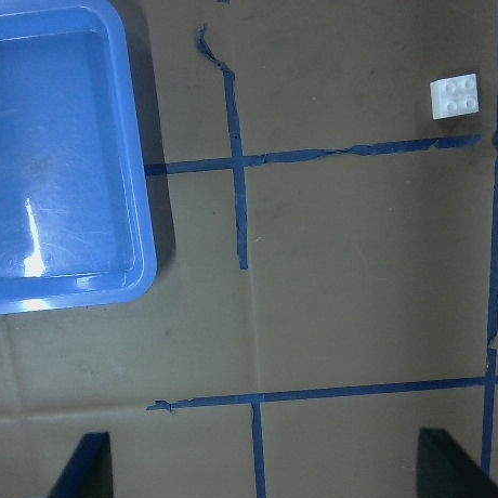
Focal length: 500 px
Find the gripper-frame vertical offset from the pointing axis to the blue tray @ (11, 195). (in cm)
Up 9.0 centimeters

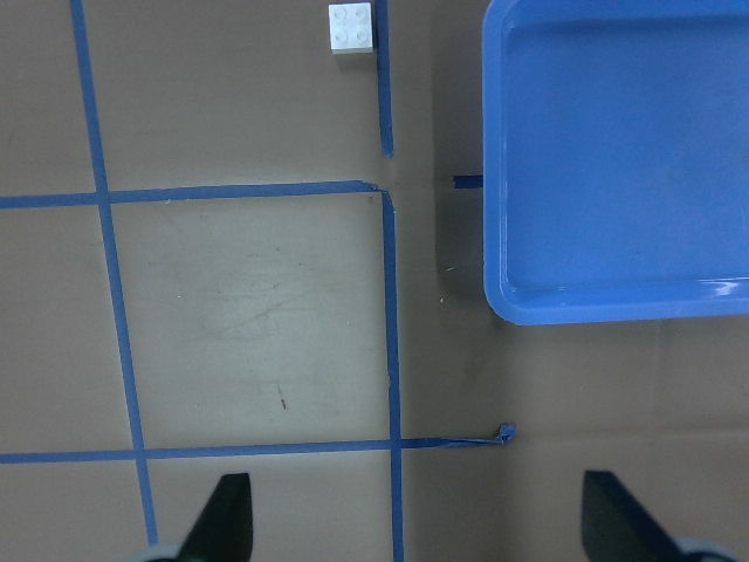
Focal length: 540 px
Find the gripper-frame vertical offset from the pointing axis to the blue tray @ (617, 98). (in cm)
Up 17.7 centimeters

